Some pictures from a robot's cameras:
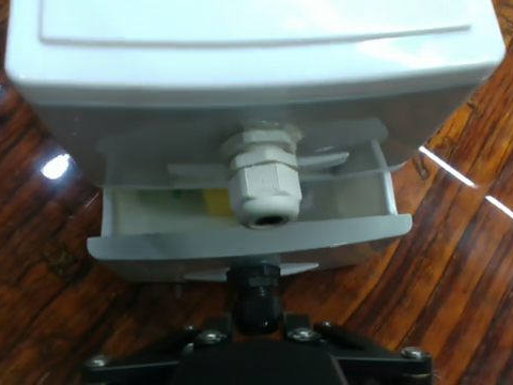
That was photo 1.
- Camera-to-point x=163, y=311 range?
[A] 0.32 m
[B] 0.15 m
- [A] 0.32 m
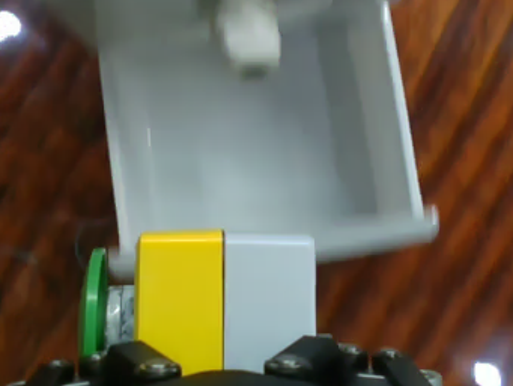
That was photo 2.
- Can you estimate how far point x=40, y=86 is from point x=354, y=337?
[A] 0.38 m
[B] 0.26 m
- [B] 0.26 m
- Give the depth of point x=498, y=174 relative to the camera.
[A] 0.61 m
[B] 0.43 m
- [B] 0.43 m
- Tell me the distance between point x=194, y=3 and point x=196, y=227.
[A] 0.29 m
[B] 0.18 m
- [B] 0.18 m
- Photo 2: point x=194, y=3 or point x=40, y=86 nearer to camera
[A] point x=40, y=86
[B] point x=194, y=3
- [B] point x=194, y=3
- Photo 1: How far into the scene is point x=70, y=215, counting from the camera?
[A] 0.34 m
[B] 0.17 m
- [A] 0.34 m
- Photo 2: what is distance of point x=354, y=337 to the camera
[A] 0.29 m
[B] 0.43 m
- [B] 0.43 m
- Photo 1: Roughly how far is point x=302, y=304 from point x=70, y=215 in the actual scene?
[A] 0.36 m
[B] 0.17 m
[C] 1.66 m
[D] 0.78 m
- [B] 0.17 m
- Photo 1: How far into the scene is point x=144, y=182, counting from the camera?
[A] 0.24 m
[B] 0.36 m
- [A] 0.24 m
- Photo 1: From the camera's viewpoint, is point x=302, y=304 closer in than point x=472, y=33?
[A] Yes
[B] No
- [B] No
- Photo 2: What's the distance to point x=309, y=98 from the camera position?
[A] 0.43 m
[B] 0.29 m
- [A] 0.43 m
